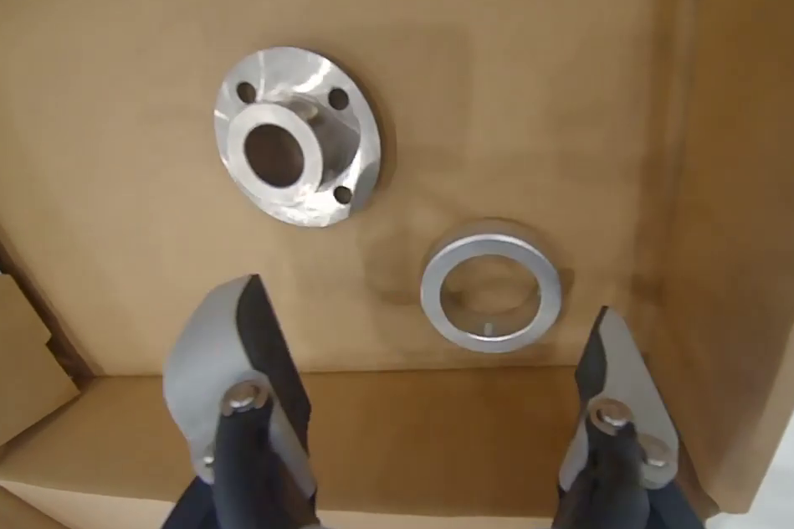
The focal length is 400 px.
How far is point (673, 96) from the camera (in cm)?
11.0
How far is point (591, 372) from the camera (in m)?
0.110
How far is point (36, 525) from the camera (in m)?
0.181
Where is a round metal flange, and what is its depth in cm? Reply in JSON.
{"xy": [295, 126], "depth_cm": 11.3}
